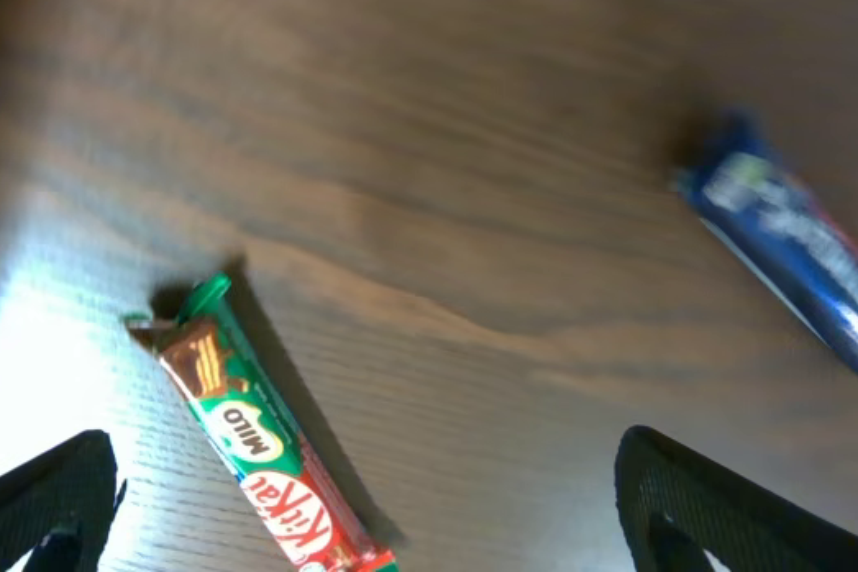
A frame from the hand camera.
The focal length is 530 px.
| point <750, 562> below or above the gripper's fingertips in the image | below |
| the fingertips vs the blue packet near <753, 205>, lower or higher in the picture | lower |
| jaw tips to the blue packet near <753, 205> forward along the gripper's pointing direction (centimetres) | 11.4 |
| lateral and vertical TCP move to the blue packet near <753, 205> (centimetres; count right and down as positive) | [+14.3, -1.4] |
